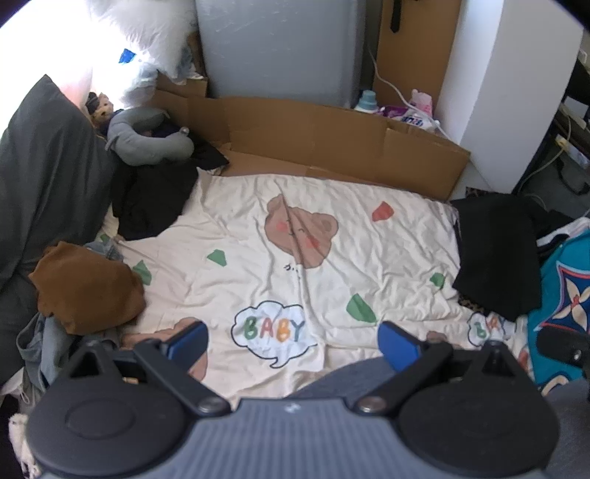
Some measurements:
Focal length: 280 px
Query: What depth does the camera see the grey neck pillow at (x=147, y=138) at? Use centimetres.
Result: Maybe 63.4 centimetres.
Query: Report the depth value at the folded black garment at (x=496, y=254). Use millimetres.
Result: The camera is 529 millimetres from the folded black garment at (x=496, y=254).
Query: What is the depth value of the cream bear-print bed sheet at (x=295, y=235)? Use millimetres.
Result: Roughly 662 millimetres.
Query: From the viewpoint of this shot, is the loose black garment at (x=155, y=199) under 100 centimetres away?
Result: Yes.
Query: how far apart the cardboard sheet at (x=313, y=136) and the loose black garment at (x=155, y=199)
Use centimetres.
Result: I'd say 48.5 centimetres.
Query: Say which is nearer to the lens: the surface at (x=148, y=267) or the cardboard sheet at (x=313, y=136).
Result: It's the surface at (x=148, y=267).
